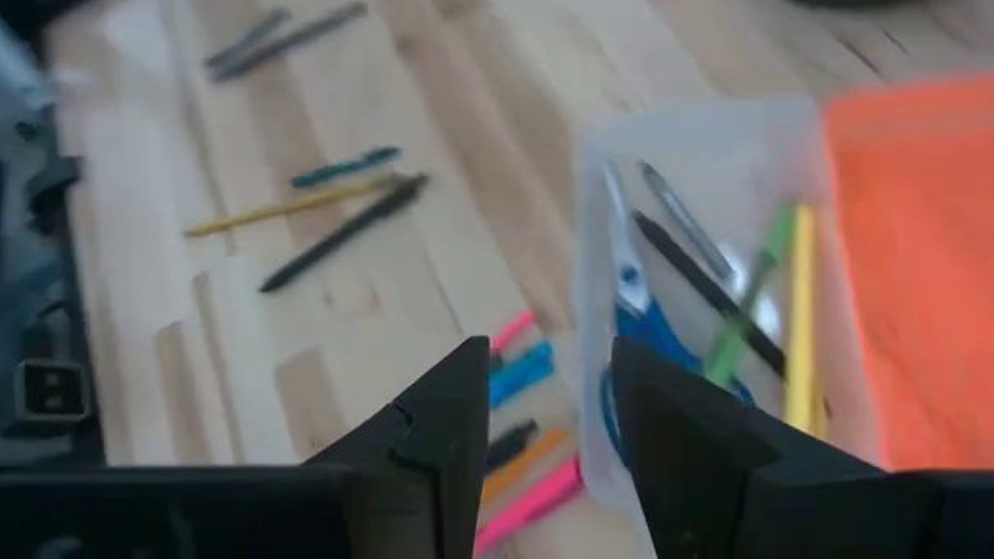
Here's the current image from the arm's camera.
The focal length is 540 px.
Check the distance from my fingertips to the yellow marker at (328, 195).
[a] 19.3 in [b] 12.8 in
[b]
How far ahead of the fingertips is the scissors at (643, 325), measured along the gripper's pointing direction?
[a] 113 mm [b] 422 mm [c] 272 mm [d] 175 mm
[d]
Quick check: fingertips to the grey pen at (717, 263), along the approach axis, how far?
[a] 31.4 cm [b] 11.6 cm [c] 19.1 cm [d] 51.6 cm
[c]
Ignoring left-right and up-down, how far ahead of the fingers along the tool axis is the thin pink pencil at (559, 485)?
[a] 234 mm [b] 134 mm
[b]
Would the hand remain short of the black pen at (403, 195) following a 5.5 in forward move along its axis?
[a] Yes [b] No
[a]
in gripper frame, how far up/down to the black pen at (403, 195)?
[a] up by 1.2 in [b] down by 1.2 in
[b]
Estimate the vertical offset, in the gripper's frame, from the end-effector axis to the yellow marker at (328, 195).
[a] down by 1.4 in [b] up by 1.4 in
[a]
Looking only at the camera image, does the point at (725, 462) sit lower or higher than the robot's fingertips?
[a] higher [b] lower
[b]
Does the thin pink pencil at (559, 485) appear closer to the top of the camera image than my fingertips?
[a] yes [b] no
[b]
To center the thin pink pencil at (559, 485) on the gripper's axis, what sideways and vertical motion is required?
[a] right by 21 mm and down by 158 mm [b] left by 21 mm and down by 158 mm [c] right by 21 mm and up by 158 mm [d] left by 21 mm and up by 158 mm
[a]
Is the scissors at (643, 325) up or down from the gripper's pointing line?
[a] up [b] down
[b]
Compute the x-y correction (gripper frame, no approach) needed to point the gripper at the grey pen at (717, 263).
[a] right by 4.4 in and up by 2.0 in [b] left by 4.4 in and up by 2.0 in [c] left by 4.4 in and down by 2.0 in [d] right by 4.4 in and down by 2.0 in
[d]
